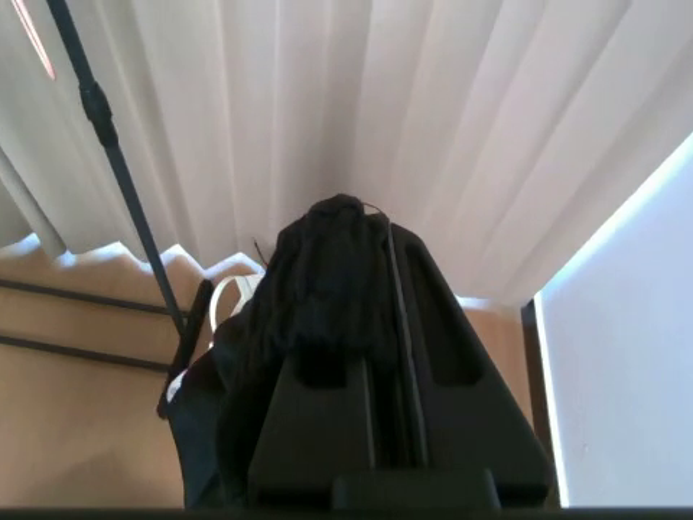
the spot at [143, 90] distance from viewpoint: 94.2 cm
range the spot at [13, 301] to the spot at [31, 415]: 35.6 cm
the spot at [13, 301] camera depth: 132.3 cm
